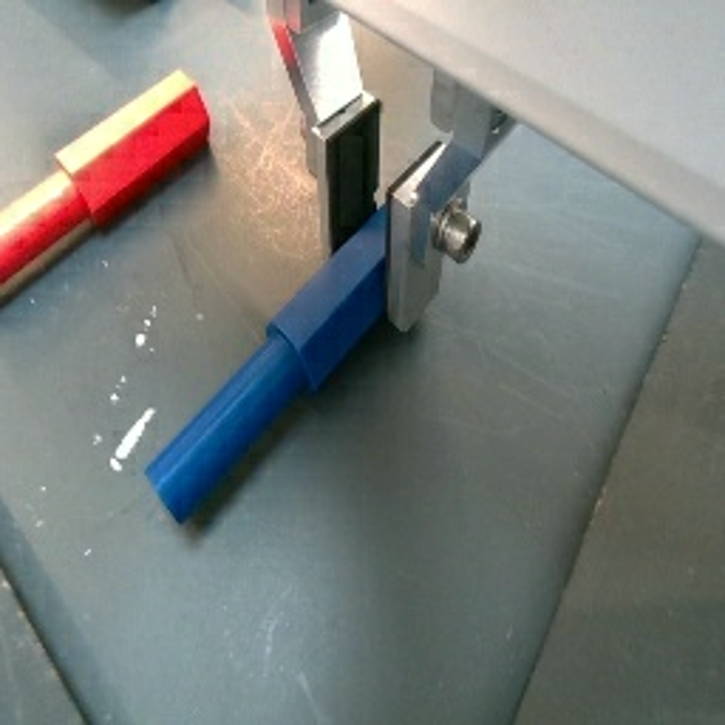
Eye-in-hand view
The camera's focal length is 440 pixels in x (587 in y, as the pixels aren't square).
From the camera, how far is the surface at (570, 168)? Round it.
In camera coordinates, the surface at (570, 168) has a depth of 19 centimeters.

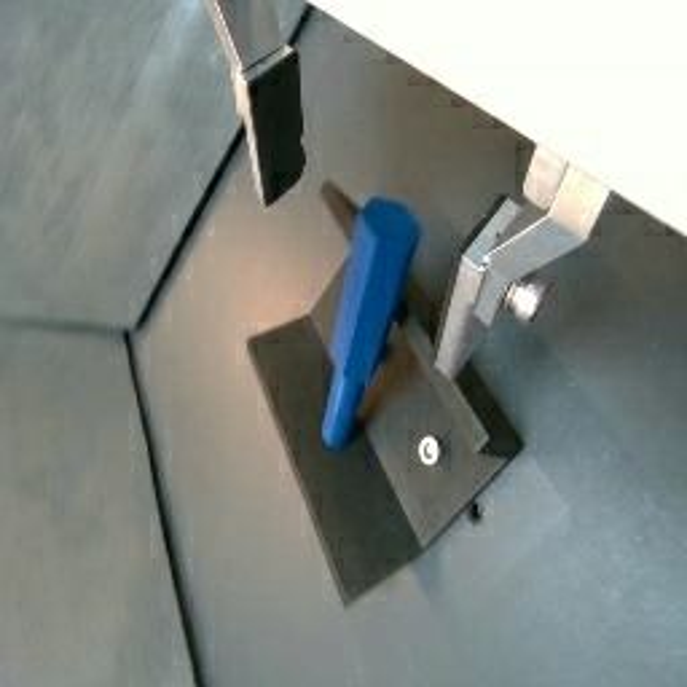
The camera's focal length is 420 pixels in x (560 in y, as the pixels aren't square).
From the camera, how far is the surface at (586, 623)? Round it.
In camera coordinates, the surface at (586, 623) has a depth of 16 centimeters.

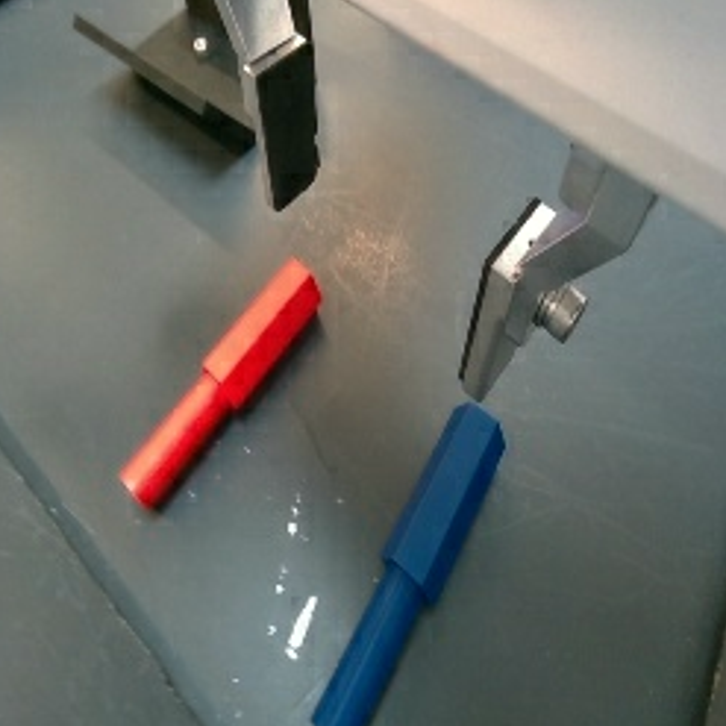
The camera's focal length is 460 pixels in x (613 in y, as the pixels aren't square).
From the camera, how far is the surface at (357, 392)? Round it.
In camera coordinates, the surface at (357, 392) has a depth of 20 centimeters.

